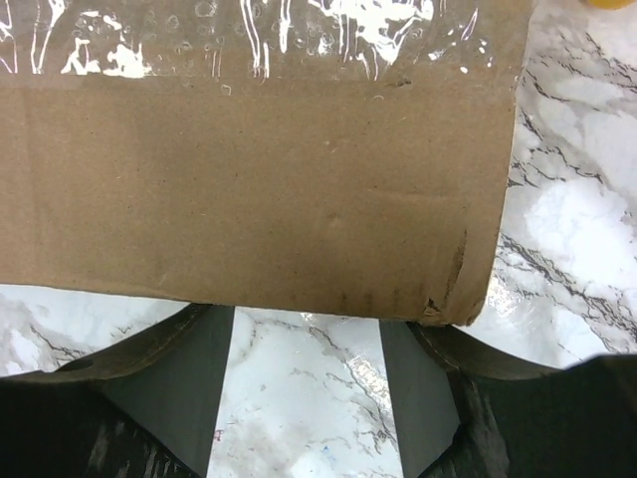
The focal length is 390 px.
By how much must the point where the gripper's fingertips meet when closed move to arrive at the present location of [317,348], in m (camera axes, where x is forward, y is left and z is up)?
(0.063, -0.004, -0.038)

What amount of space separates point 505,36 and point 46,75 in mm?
118

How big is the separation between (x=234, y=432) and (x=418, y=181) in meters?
0.194

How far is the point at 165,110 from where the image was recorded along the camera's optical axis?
0.330ft

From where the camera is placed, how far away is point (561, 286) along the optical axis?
0.635ft

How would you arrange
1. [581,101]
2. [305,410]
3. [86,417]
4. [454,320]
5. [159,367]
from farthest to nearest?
[305,410]
[581,101]
[454,320]
[159,367]
[86,417]

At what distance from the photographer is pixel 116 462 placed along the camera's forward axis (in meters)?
0.067

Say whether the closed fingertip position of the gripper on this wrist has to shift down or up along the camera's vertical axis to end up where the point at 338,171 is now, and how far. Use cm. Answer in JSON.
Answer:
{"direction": "up", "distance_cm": 3.7}

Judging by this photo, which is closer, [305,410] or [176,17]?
[176,17]

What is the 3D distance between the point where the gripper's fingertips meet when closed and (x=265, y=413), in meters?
0.109

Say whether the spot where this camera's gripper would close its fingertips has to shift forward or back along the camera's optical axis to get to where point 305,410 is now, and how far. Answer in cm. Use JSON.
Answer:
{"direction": "forward", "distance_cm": 6.9}

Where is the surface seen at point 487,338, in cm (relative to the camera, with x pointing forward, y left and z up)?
(20.1, -8.6, -5.0)

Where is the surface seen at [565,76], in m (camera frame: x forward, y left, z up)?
(0.180, -0.114, 0.077)

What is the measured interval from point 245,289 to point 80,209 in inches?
1.98

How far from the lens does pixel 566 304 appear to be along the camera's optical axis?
194mm

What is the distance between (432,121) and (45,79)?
0.333 ft

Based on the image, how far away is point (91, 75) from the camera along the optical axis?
0.101 meters

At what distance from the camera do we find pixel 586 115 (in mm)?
181

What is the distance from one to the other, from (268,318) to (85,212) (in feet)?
0.404

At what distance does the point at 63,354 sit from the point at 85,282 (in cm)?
16.0

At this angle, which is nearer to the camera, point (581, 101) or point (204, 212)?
point (204, 212)

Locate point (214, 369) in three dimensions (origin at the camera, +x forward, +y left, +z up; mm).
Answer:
(121, 33, -40)

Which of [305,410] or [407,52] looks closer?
[407,52]

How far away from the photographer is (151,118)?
0.101 meters

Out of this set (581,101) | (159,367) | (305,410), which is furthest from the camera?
(305,410)

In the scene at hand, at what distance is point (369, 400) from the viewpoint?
8.39 inches

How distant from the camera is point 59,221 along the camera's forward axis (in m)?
0.106
